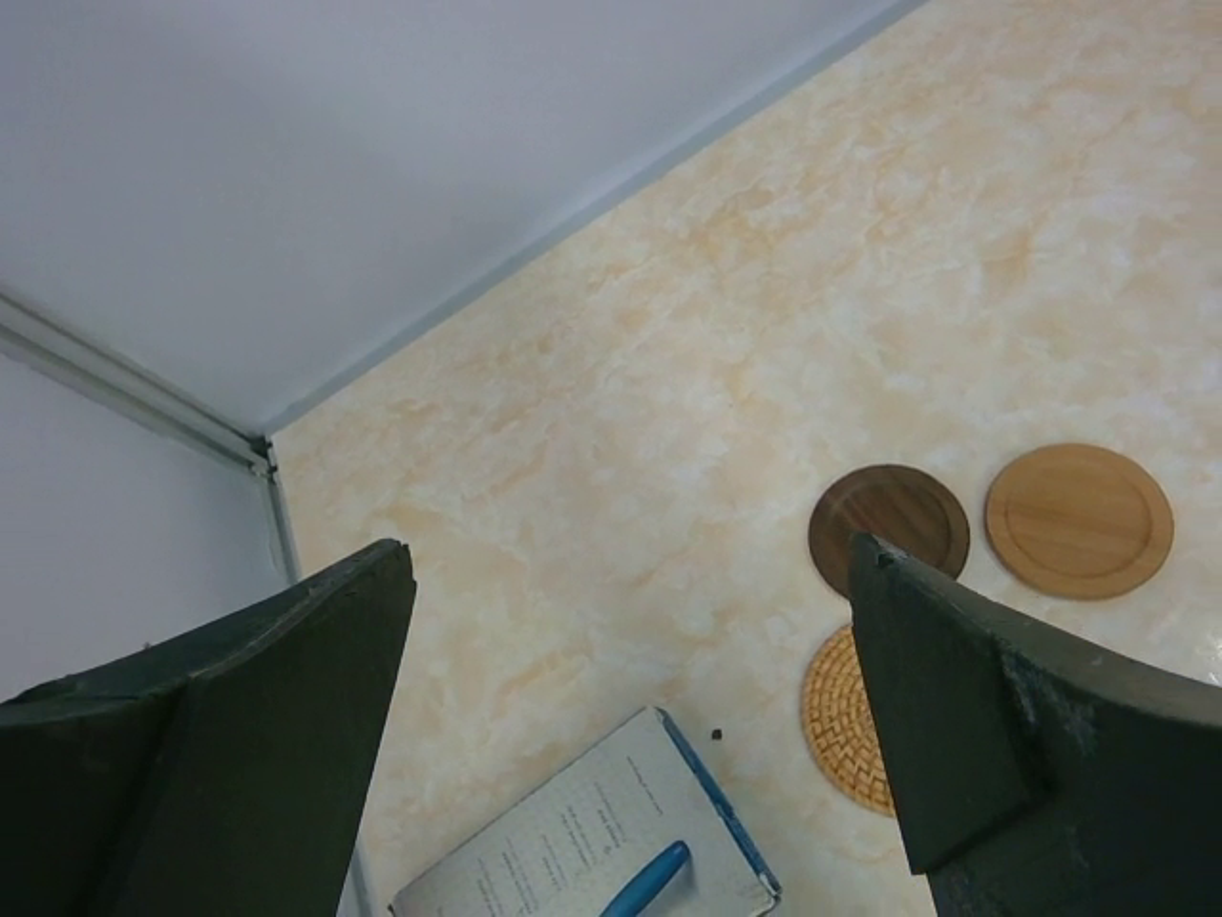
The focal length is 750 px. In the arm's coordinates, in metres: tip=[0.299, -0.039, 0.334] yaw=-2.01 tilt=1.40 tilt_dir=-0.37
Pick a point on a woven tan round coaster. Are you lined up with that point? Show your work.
Woven tan round coaster: at (837, 725)
Going straight down, the gripper lands at: (840, 762)
Gap right in the image ≈ 0.001 m
Gap up in the image ≈ 0.019 m
Image right, in the arm's axes = (cos(yaw), sin(yaw)) = (cos(-2.01), sin(-2.01)) = (-0.425, -0.905)
Image up, in the arm's axes = (-sin(yaw), cos(yaw)) = (0.905, -0.425)
Move = gap right × image right + gap up × image up = 0.001 × (-0.425, -0.905) + 0.019 × (0.905, -0.425) = (0.017, -0.009) m
Target = tip + move = (0.299, -0.039) + (0.017, -0.009) = (0.316, -0.048) m
Distance to move = √(0.017² + (-0.009)²) = 0.019 m
Lined up (within 0.02 m)? 0.019 < 0.02, so yes
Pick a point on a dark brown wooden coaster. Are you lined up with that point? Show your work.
Dark brown wooden coaster: at (898, 505)
Going straight down, the gripper lands at: (840, 762)
Gap right in the image ≈ 0.052 m
Gap up in the image ≈ 0.141 m
Image right, in the arm's axes = (cos(yaw), sin(yaw)) = (cos(-2.01), sin(-2.01)) = (-0.425, -0.905)
Image up, in the arm's axes = (-sin(yaw), cos(yaw)) = (0.905, -0.425)
Move = gap right × image right + gap up × image up = 0.052 × (-0.425, -0.905) + 0.141 × (0.905, -0.425) = (0.106, -0.107) m
Target = tip + move = (0.299, -0.039) + (0.106, -0.107) = (0.405, -0.146) m
Distance to move = √(0.106² + (-0.107)²) = 0.151 m
Lined up (within 0.02 m)? 0.151 ≥ 0.02, so no
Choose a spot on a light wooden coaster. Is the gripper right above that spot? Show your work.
Light wooden coaster: at (1079, 524)
Going straight down, the gripper lands at: (840, 762)
Gap right in the image ≈ 0.143 m
Gap up in the image ≈ 0.116 m
Image right, in the arm's axes = (cos(yaw), sin(yaw)) = (cos(-2.01), sin(-2.01)) = (-0.425, -0.905)
Image up, in the arm's axes = (-sin(yaw), cos(yaw)) = (0.905, -0.425)
Move = gap right × image right + gap up × image up = 0.143 × (-0.425, -0.905) + 0.116 × (0.905, -0.425) = (0.044, -0.179) m
Target = tip + move = (0.299, -0.039) + (0.044, -0.179) = (0.343, -0.218) m
Distance to move = √(0.044² + (-0.179)²) = 0.184 m
Lined up (within 0.02 m)? 0.184 ≥ 0.02, so no
